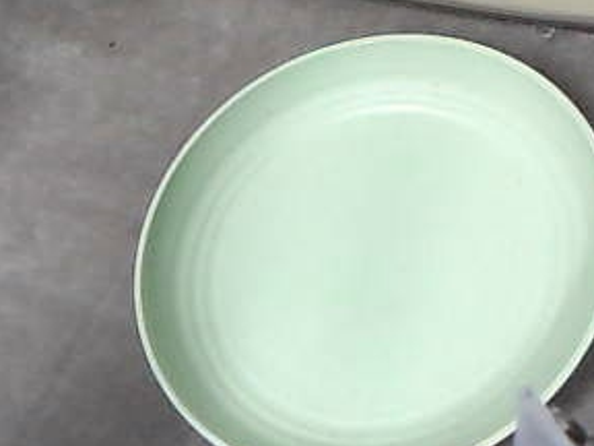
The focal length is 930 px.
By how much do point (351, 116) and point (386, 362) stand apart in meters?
0.117

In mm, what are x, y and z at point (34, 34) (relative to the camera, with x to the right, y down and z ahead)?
(-151, -109, 529)

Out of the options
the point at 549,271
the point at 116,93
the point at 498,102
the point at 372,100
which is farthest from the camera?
the point at 116,93

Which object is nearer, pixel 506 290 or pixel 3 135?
pixel 506 290

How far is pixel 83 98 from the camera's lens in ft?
1.623

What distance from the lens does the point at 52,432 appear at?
41.2 cm

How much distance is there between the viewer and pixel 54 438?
1.345ft

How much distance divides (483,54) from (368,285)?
10.7 centimetres

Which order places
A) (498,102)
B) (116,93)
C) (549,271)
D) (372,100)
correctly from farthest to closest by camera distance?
(116,93) → (372,100) → (498,102) → (549,271)

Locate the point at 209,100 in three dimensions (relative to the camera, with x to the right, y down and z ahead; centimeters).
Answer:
(-4.4, -6.2, 46.5)

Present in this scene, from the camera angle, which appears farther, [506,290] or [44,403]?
[44,403]

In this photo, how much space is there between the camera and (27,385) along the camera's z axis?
1.403ft

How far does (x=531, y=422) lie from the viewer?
0.442 feet

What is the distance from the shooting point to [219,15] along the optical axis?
48.8 centimetres

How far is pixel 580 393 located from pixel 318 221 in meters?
0.127

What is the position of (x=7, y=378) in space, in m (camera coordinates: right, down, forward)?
(-0.138, 0.075, 0.432)

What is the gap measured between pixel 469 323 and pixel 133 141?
0.199 metres

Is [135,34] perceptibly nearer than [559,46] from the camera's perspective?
No

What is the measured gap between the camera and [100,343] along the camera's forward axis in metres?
0.424

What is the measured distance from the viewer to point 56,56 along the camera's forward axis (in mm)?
515

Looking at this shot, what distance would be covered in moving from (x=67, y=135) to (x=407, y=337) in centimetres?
22.1

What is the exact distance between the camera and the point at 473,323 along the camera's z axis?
368 mm

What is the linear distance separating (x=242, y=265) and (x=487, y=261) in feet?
0.344
